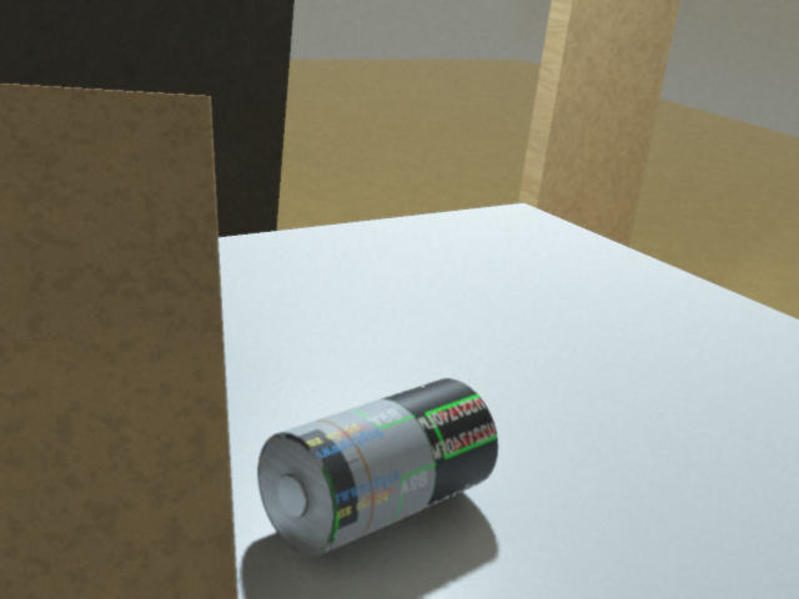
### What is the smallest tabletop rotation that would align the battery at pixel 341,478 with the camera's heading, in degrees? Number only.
44

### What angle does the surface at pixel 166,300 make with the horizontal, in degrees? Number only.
44

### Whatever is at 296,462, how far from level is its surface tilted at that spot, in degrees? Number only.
90

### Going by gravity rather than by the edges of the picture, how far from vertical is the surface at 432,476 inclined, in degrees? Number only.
9

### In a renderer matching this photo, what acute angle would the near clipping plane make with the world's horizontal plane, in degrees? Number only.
69

